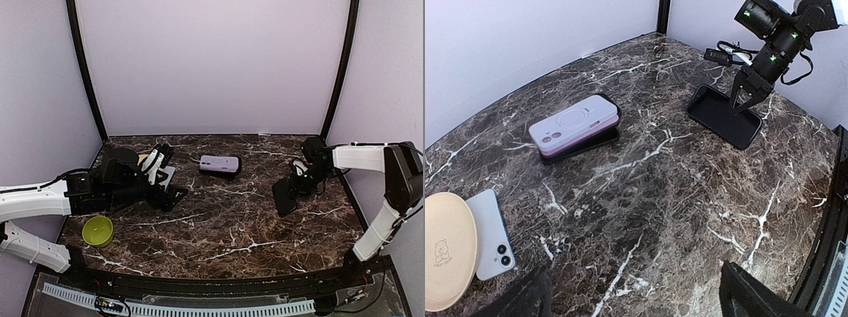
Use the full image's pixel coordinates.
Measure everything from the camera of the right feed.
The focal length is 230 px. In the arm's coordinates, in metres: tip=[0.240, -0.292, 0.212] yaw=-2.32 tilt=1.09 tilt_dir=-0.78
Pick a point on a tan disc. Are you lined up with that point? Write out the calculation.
Tan disc: pixel (445, 248)
Going straight down, the gripper lands at: (627, 300)
Error right in the picture ≈ -0.293 m
Error up in the picture ≈ 0.037 m
Picture right, in the arm's axes = (cos(yaw), sin(yaw)) = (cos(-2.32), sin(-2.32)) = (-0.681, -0.732)
Picture up, in the arm's axes = (-sin(yaw), cos(yaw)) = (0.732, -0.681)
Move = error right × picture right + error up × picture up = -0.293 × (-0.681, -0.732) + 0.037 × (0.732, -0.681) = (0.227, 0.189) m
Target = tip + move = (0.240, -0.292) + (0.227, 0.189) = (0.467, -0.103) m
Length of the move = √(0.227² + 0.189²) = 0.295 m
Lined up (within 0.02 m)? 0.295 ≥ 0.02, so no
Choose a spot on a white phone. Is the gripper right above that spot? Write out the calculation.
White phone: pixel (492, 231)
Going straight down, the gripper lands at: (627, 300)
Error right in the picture ≈ -0.205 m
Error up in the picture ≈ 0.080 m
Picture right, in the arm's axes = (cos(yaw), sin(yaw)) = (cos(-2.32), sin(-2.32)) = (-0.681, -0.732)
Picture up, in the arm's axes = (-sin(yaw), cos(yaw)) = (0.732, -0.681)
Move = error right × picture right + error up × picture up = -0.205 × (-0.681, -0.732) + 0.080 × (0.732, -0.681) = (0.198, 0.096) m
Target = tip + move = (0.240, -0.292) + (0.198, 0.096) = (0.438, -0.196) m
Length of the move = √(0.198² + 0.096²) = 0.220 m
Lined up (within 0.02 m)? 0.220 ≥ 0.02, so no
